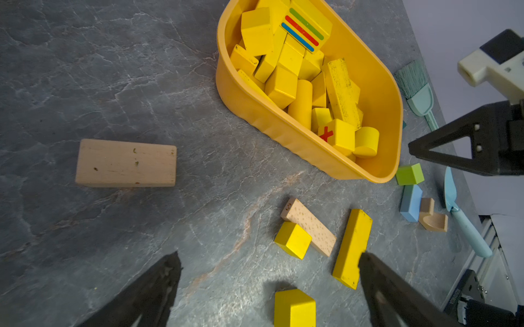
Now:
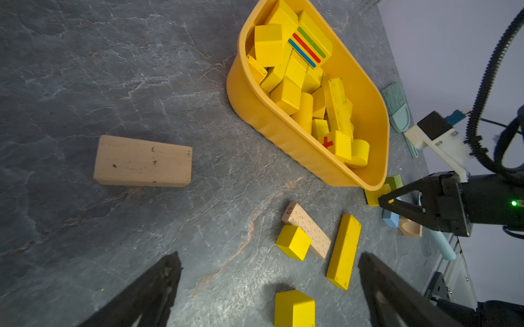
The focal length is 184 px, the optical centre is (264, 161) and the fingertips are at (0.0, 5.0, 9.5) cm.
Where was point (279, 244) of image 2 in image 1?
[278, 241]
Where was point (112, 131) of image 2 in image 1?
[100, 135]
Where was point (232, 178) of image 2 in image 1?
[225, 175]
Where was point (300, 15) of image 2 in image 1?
out of view
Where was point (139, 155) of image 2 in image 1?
[120, 157]
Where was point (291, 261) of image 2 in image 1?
[292, 259]
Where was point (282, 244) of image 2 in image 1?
[280, 242]
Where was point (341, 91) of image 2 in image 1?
[344, 74]
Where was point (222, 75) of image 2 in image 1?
[212, 70]
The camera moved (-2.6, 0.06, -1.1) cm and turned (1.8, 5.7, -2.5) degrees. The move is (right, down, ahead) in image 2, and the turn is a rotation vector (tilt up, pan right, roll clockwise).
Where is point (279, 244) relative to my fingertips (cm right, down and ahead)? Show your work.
In image 1: (278, 241)
Lens distortion: small
Without the rotation = (278, 241) rotated by (-1.8, -5.7, 2.5) degrees = (256, 248)
Shift in x = 256 - 279 = -23 px
Pixels from centre = 256 - 264 = -8 px
Depth = (focal length * move right - pixels from centre * move ahead) / shift = (184 * (-2.6) - (-8) * (-1.1)) / (-23) = (-478.4 - 8.8) / (-23) = -487.2 / (-23) = 21.2 cm
Right of the camera ~ 1.8 cm
Down from the camera ~ 8.9 cm
Offset = (right, down, depth) - fingertips = (1.8, 8.9, 21.2) - (0.0, 5.0, 9.5) = (1.8, 3.9, 11.7) cm
Between the fingers? no
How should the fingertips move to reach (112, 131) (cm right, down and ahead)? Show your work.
In image 1: (100, 135)
Lens distortion: small
Without the rotation = (100, 135) rotated by (-1.8, -5.7, 2.5) degrees = (66, 130)
Shift in x = 66 - 112 = -46 px
Pixels from centre = 66 - 264 = -198 px
Depth = (focal length * move right - pixels from centre * move ahead) / shift = (184 * (-2.6) - (-198) * (-1.1)) / (-46) = (-478.4 - 217.8) / (-46) = -696.2 / (-46) = 15.1 cm
Right of the camera ~ -12.5 cm
Down from the camera ~ -2.3 cm
Offset = (right, down, depth) - fingertips = (-12.5, -2.3, 15.1) - (0.0, 5.0, 9.5) = (-12.5, -7.3, 5.6) cm
Between the fingers? no
